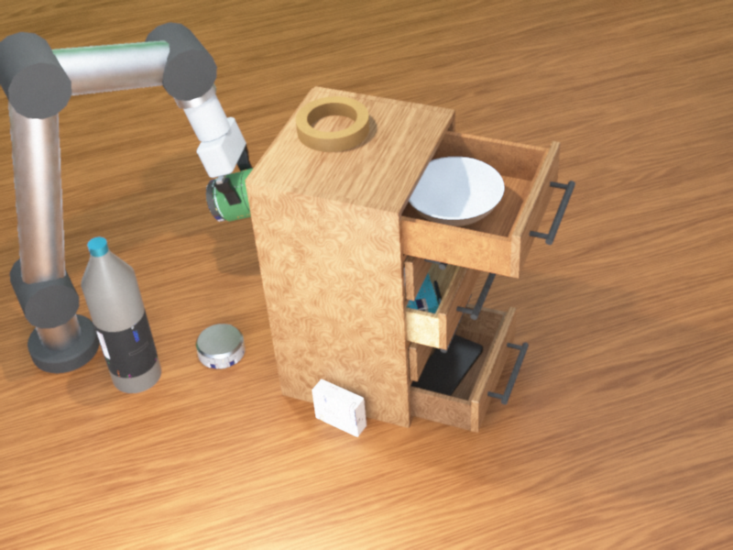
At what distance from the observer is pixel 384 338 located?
168.8cm

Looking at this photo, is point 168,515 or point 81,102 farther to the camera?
point 81,102

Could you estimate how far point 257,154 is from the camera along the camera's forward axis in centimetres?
239.7

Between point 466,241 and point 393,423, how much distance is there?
43.7 cm

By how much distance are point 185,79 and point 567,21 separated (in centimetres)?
126.1

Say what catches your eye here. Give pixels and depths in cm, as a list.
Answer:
- bowl (457, 191): 166.0 cm
- can (220, 346): 193.3 cm

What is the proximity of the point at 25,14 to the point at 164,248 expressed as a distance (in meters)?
1.093

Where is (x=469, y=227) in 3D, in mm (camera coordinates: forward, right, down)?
(1604, 151, -69)

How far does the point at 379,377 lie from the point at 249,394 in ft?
0.870

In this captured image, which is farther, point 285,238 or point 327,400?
point 327,400

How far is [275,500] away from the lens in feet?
5.670

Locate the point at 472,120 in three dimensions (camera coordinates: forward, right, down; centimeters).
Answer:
(244.2, 23.6, -34.4)

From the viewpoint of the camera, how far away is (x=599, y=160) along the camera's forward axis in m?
2.309

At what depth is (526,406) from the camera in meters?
1.837

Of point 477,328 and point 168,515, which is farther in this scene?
point 477,328

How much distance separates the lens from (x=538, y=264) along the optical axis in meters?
2.088

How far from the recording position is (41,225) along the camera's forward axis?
5.813 ft

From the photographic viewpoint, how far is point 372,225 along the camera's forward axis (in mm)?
1535
